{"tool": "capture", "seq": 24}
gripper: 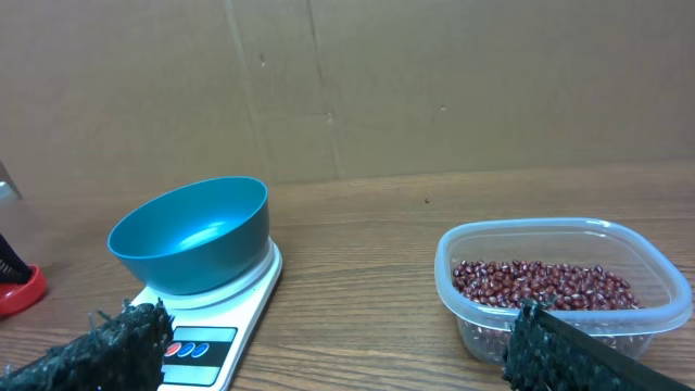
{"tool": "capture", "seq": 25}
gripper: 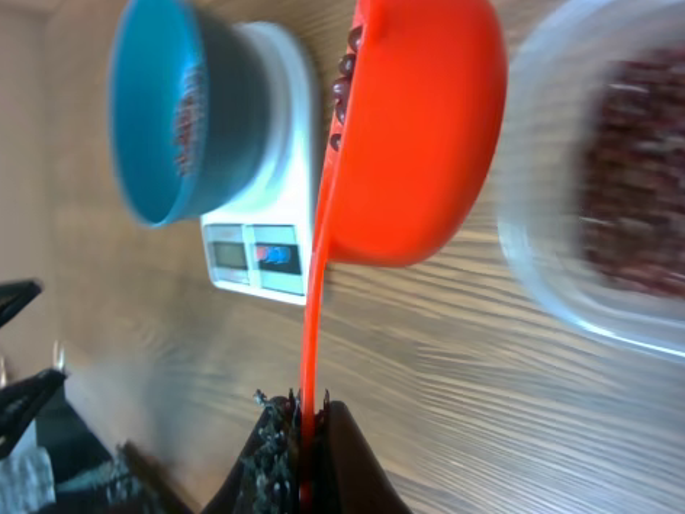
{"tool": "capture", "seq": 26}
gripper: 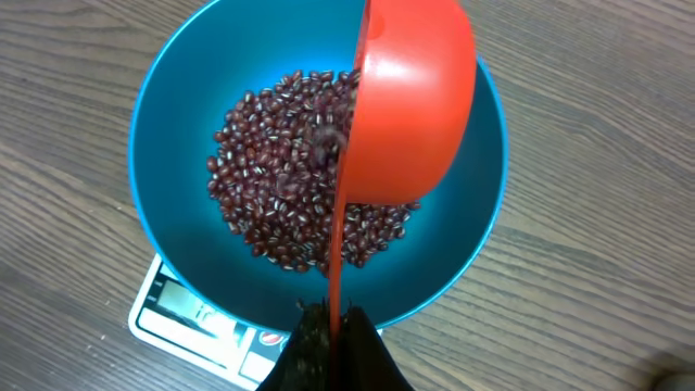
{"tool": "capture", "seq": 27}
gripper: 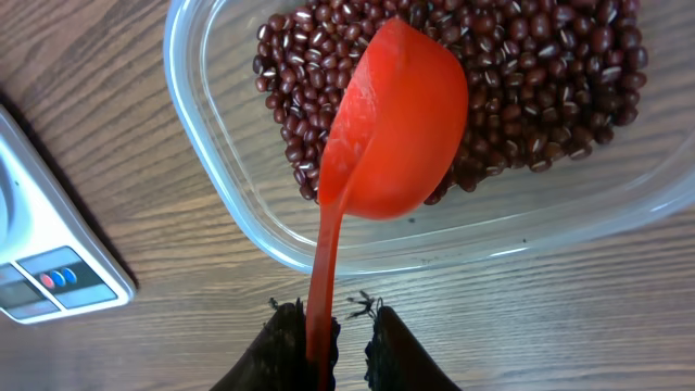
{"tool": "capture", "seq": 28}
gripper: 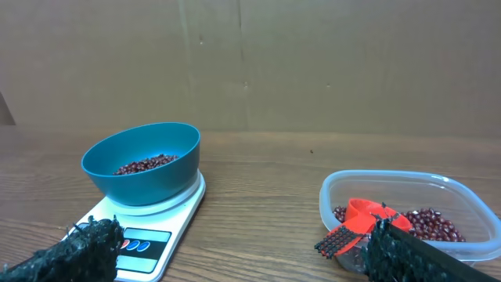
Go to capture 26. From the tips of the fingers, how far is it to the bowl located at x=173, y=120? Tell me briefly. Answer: About 13.8 cm straight-line.
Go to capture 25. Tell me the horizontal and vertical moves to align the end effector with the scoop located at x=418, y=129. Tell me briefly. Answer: 1.9 cm to the right and 5.4 cm up, then it's aligned.
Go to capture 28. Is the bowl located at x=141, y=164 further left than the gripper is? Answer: Yep
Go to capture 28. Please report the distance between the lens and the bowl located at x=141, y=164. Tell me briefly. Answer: About 42.3 cm.
